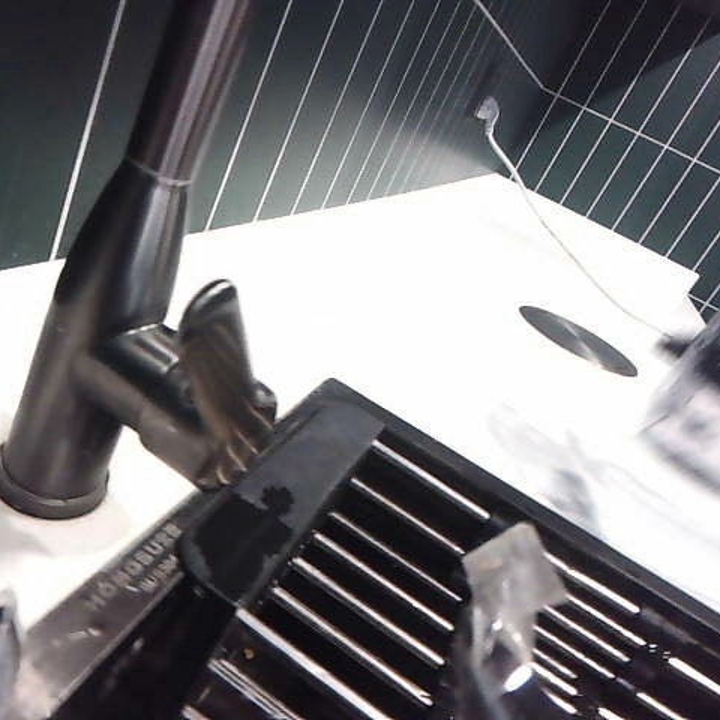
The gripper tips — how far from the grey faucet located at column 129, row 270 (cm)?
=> about 16.0 cm
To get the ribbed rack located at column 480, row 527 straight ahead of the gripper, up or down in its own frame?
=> down
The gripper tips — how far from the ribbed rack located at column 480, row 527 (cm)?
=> about 36.2 cm
